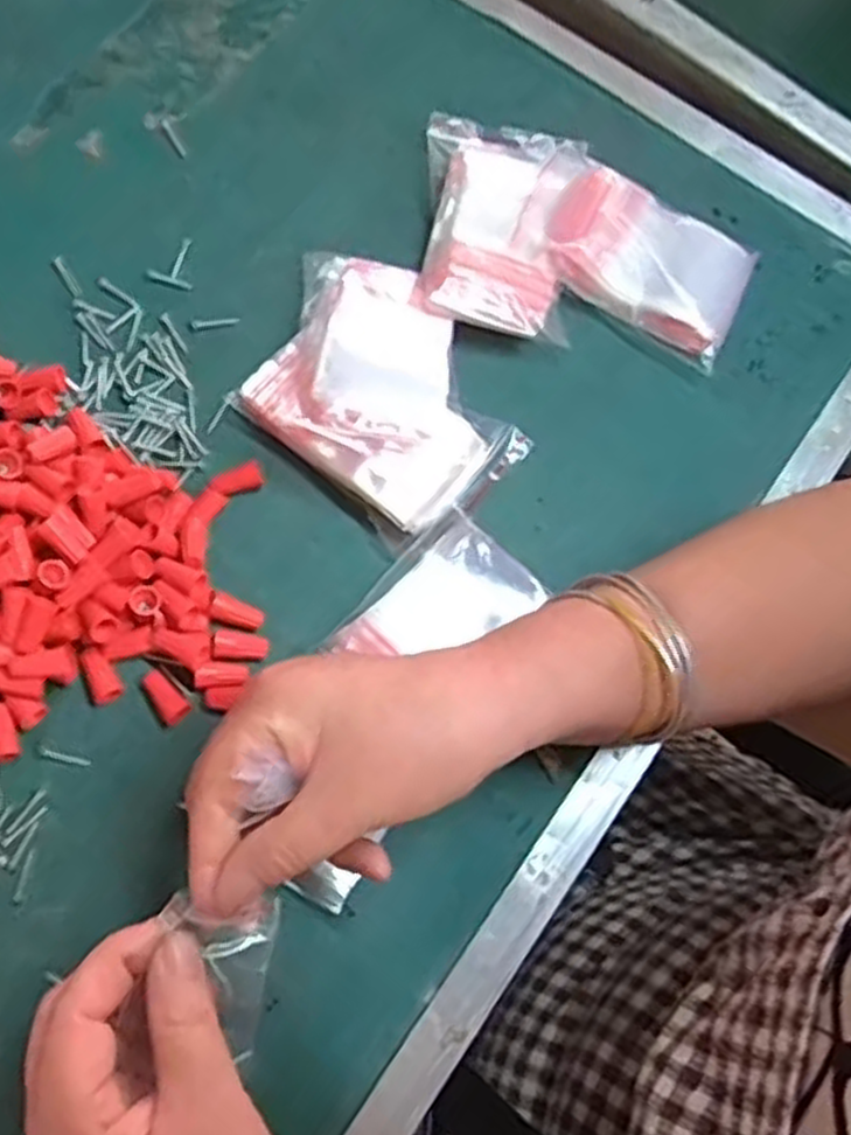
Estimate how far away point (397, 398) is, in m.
0.385
